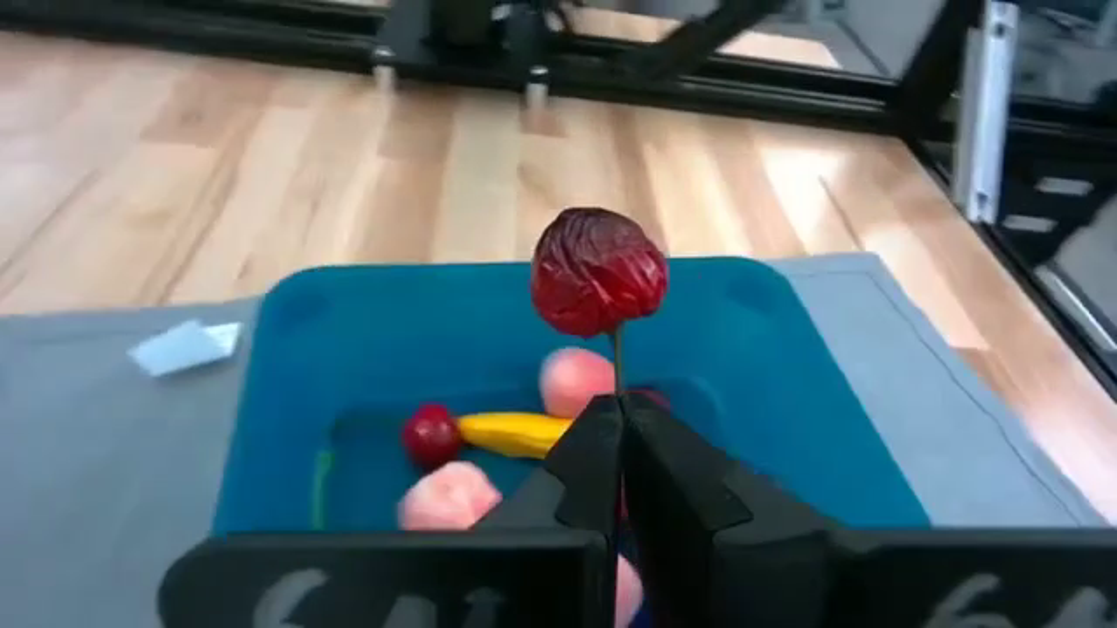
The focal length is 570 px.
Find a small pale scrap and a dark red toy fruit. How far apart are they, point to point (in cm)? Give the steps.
Small pale scrap: at (185, 351), depth ≈ 23.1 cm
Dark red toy fruit: at (597, 269), depth ≈ 10.1 cm
Gap in the image plane ≈ 16.3 cm
Depth gap = 23.1 − 10.1 = 13.0 cm
Total distance = √(gap in the image plane² + depth gap²) = √(16.3² + 13.0²) = 20.8 cm
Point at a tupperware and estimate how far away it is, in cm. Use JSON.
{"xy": [315, 375], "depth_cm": 19.8}
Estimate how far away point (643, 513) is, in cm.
8.6
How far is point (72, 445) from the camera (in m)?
0.204
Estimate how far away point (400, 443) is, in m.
0.219
